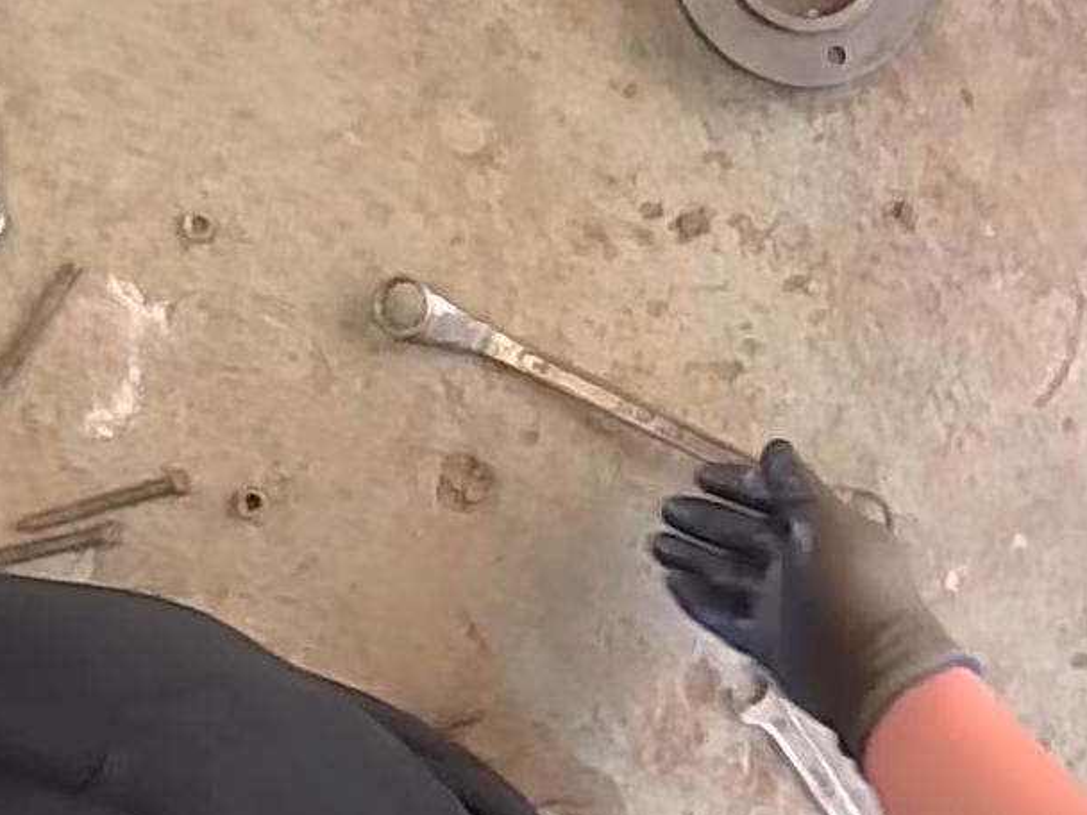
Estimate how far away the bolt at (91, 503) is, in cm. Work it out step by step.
Edges: (13, 527), (190, 480)
True size across the line of sight ≈ 9.8 cm
Apparent size = √((190 − 13)² + (527 − 480)²) = 183 px
Focal length ≈ 1210 px
Depth = focal length × true size / apparent size = 1210 × 9.8 / 183 = 64.8 cm
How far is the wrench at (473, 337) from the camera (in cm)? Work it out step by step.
Edges: (377, 288), (888, 527)
True size across the line of sight ≈ 32.3 cm
Apparent size = √((888 − 377)² + (527 − 288)²) = 564 px
Depth = focal length × true size / apparent size = 1210 × 32.3 / 564 = 69.3 cm
